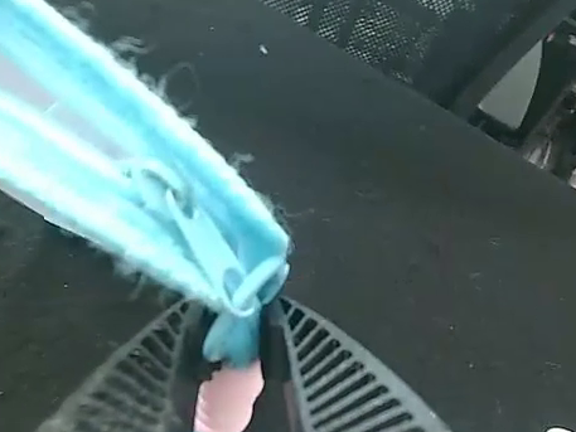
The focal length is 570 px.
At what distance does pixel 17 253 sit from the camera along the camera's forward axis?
27.9cm

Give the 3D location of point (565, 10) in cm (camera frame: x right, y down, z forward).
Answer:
(19.5, -14.4, 41.1)

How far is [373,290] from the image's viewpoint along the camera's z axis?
0.33m

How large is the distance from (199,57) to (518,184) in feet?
0.86

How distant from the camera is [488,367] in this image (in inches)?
12.44

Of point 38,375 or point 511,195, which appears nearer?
point 38,375

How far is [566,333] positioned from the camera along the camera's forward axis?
1.152ft

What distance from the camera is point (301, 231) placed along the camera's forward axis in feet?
1.13

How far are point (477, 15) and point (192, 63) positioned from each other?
0.22 metres

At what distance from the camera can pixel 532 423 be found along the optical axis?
0.30m

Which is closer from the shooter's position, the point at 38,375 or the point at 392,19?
the point at 38,375

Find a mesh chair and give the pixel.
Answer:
(387, 1)

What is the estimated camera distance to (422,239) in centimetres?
37.0

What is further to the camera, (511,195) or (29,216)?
(511,195)

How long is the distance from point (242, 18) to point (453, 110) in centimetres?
20.1

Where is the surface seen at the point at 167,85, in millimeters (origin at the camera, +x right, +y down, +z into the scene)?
(-85, -92, 403)

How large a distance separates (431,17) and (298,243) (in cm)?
23.5

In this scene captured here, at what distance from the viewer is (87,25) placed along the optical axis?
42.4 centimetres
